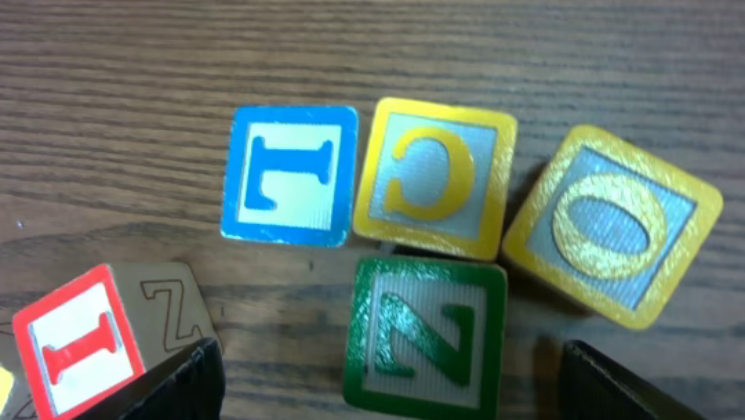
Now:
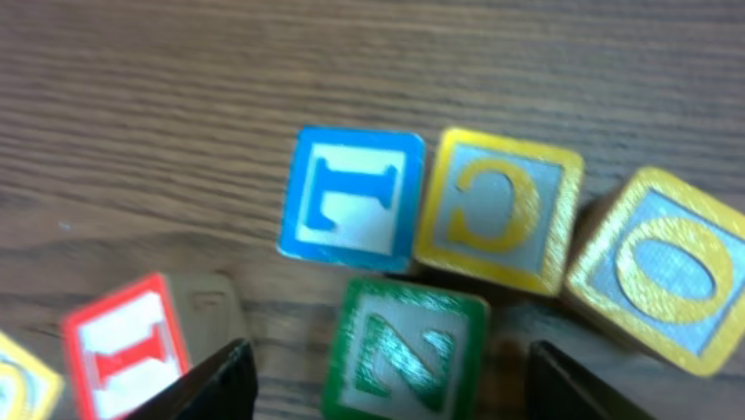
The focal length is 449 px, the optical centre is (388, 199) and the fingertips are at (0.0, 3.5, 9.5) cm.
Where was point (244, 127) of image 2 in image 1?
[193, 112]
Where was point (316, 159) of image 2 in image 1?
[253, 138]
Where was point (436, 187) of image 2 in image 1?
[373, 158]
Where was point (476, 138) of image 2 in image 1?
[409, 106]
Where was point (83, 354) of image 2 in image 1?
[34, 350]
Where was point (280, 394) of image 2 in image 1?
[245, 376]
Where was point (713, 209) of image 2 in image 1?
[646, 163]
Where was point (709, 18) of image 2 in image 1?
out of view
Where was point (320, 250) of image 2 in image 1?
[261, 230]
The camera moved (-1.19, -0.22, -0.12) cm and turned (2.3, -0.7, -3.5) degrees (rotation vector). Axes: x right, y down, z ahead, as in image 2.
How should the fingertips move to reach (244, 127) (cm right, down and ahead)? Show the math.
Same point in image 1: (193, 112)
Lens distortion: small
Corrected for the turn = (193, 112) rotated by (-2.3, 0.7, 3.5) degrees = (206, 120)
Shift in x = 206 - 244 = -38 px
Pixels from centre = 206 - 388 = -182 px
Depth = (focal length * move right - pixels from centre * move ahead) / shift = (449 * (-1.19) - (-182) * (-0.12)) / (-38) = (-534.31 - 21.84) / (-38) = -556.15 / (-38) = 14.6 cm
Right of the camera = (x - centre x) * depth / focal length = (244 - 388) * 14.6 / 449 = -4.7 cm
Down from the camera = (y - centre y) * depth / focal length = (127 - 199) * 14.6 / 449 = -2.3 cm
From the fingertips = (right, down, depth) - fingertips = (-4.7, -2.3, 14.6) - (0.0, 3.5, 9.5) = (-4.7, -5.8, 5.1) cm
If I closed now, would that point be between the fingertips? no
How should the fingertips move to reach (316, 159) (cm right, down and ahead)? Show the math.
Same point in image 1: (253, 138)
Lens distortion: small
Corrected for the turn = (253, 138) rotated by (-2.3, 0.7, 3.5) degrees = (263, 149)
Shift in x = 263 - 316 = -53 px
Pixels from centre = 263 - 388 = -125 px
Depth = (focal length * move right - pixels from centre * move ahead) / shift = (449 * (-1.19) - (-125) * (-0.12)) / (-53) = (-534.31 - 15) / (-53) = -549.31 / (-53) = 10.4 cm
Right of the camera = (x - centre x) * depth / focal length = (316 - 388) * 10.4 / 449 = -1.7 cm
Down from the camera = (y - centre y) * depth / focal length = (159 - 199) * 10.4 / 449 = -0.9 cm
From the fingertips = (right, down, depth) - fingertips = (-1.7, -0.9, 10.4) - (0.0, 3.5, 9.5) = (-1.7, -4.4, 0.9) cm
If I closed now, would that point be between the fingertips? no
